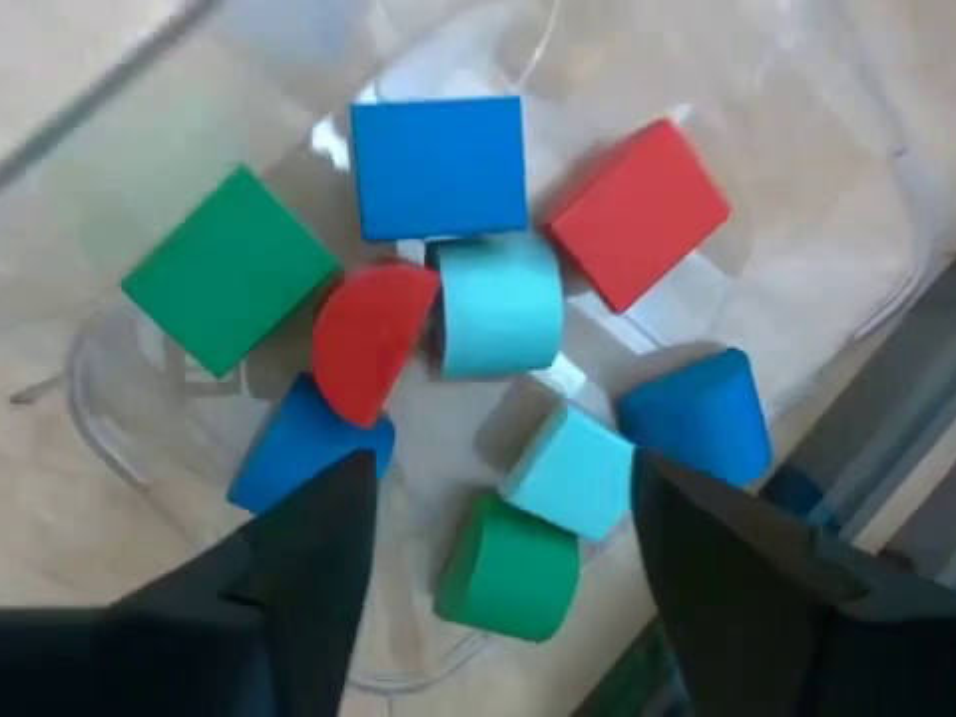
jaw tip to the green cube seen at [232, 269] distance	7.7 centimeters
fingertips → the red cube seen at [640, 214]	8.0 centimeters
the blue cube seen at [437, 168] horizontal side vs hand	left
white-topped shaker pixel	no white-topped shaker in view
